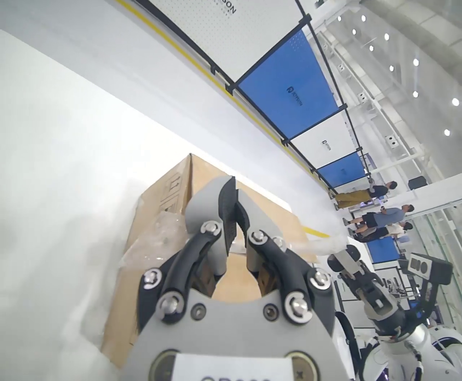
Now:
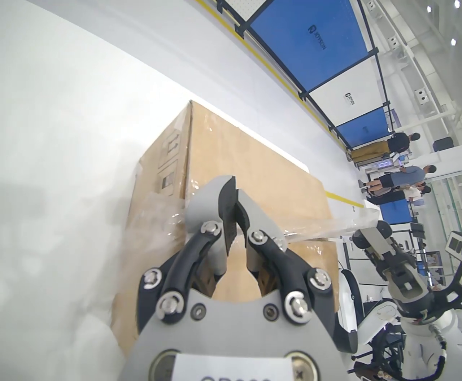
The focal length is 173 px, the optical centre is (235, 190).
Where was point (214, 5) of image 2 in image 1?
[208, 68]
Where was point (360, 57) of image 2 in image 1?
[332, 111]
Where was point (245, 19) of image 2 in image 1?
[234, 80]
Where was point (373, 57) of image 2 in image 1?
[343, 111]
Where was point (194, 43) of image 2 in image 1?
[189, 98]
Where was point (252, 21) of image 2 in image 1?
[240, 82]
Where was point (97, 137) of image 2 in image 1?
[107, 175]
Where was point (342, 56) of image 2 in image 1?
[317, 110]
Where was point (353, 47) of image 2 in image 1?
[325, 103]
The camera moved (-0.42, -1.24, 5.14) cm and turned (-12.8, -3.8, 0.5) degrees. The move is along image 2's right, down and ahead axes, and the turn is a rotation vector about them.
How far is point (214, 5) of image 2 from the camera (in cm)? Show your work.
Match in image 1: (208, 68)
Lens distortion: too large to triangulate
Depth by eye ≈ 162.1 cm
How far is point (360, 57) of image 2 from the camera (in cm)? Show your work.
Match in image 1: (332, 111)
Lens distortion: too large to triangulate
Depth by eye ≈ 215.1 cm
